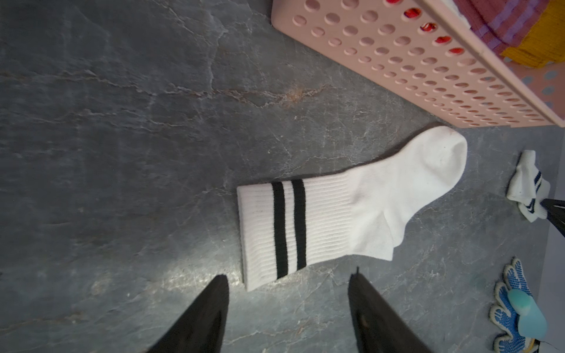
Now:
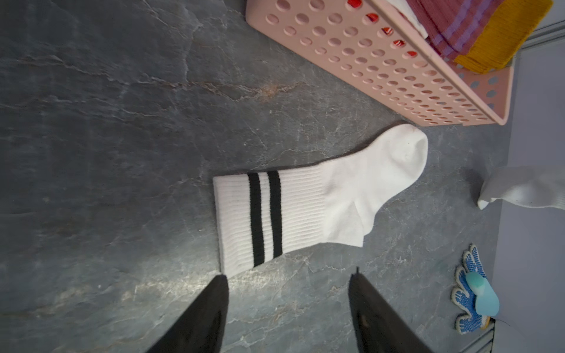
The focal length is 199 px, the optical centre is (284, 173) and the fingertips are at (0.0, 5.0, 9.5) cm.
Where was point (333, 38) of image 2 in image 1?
[365, 37]
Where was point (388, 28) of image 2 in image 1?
[431, 24]
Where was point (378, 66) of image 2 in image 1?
[415, 65]
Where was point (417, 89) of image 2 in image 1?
[459, 89]
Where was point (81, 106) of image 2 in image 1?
[112, 119]
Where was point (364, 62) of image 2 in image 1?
[399, 61]
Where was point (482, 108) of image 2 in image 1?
[539, 109]
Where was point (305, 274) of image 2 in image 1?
[330, 287]
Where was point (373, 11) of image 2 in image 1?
[416, 6]
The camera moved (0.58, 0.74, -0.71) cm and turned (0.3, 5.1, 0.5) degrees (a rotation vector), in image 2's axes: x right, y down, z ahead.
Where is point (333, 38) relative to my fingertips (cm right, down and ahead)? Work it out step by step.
Same point in image 1: (365, 37)
Lens distortion: small
Corrected for the turn = (365, 37) rotated by (-0.3, -5.1, -0.5) degrees = (344, 42)
Parallax in x = 344 - 333 = 11 px
Pixels from centre = 344 - 284 = 60 px
Depth = (focal length * move right - pixels from centre * move ahead) / parallax = (199 * 0.58 - 60 * (-0.71)) / 11 = (115.42 - (-42.6)) / 11 = 158.02 / 11 = 14.4 cm
Right of the camera ~ 3.5 cm
Down from the camera ~ -9.2 cm
From the fingertips = (right, down, depth) - fingertips = (3.5, -9.2, 14.4) - (0.0, 5.0, 9.5) = (3.5, -14.2, 4.9) cm
Between the fingers? no
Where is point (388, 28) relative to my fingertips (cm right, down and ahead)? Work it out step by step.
Same point in image 1: (431, 24)
Lens distortion: small
Corrected for the turn = (431, 24) rotated by (-0.3, -5.1, -0.5) degrees = (404, 33)
Parallax in x = 404 - 388 = 16 px
Pixels from centre = 404 - 284 = 120 px
Depth = (focal length * move right - pixels from centre * move ahead) / parallax = (199 * 0.58 - 120 * (-0.71)) / 16 = (115.42 - (-85.2)) / 16 = 200.62 / 16 = 12.5 cm
Right of the camera ~ 6.6 cm
Down from the camera ~ -8.6 cm
From the fingertips = (right, down, depth) - fingertips = (6.6, -8.6, 12.5) - (0.0, 5.0, 9.5) = (6.6, -13.6, 3.0) cm
Between the fingers? no
